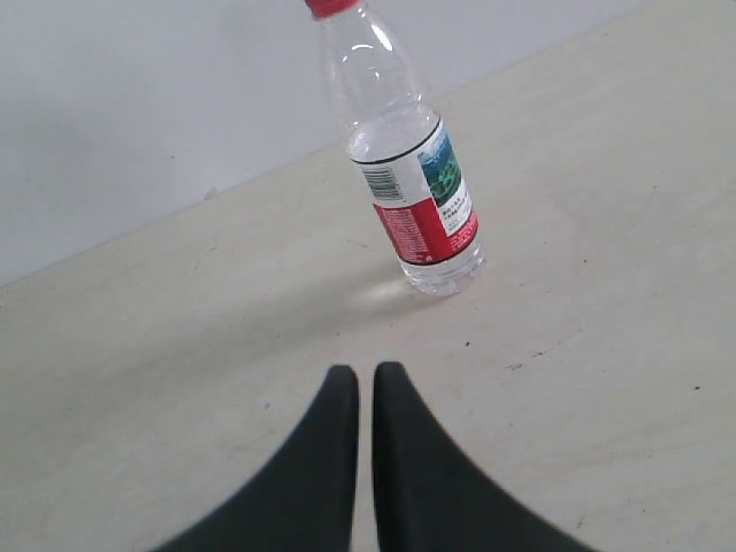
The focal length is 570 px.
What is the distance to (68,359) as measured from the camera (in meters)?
0.57

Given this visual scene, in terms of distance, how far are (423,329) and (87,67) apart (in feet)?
1.48

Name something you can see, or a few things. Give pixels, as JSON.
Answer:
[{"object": "water bottle", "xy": [408, 161]}]

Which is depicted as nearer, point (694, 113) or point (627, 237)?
point (627, 237)

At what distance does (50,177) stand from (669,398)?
2.183ft

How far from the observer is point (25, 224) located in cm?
70.7

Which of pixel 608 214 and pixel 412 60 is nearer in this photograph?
pixel 608 214

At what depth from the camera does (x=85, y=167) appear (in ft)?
2.18

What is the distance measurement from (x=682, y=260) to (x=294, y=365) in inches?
10.80

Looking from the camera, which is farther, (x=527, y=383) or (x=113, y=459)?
(x=113, y=459)

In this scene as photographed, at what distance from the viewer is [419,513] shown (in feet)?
0.22

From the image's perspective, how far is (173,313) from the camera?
553 mm

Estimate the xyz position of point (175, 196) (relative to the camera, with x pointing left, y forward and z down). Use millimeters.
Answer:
(237, 705, -69)

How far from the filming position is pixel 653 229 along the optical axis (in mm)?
388

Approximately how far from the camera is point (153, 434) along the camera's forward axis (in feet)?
1.43

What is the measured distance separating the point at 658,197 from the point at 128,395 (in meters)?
0.45

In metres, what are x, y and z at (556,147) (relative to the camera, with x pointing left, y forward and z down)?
(-0.167, 0.502, -0.092)

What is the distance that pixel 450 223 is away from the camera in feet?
1.24
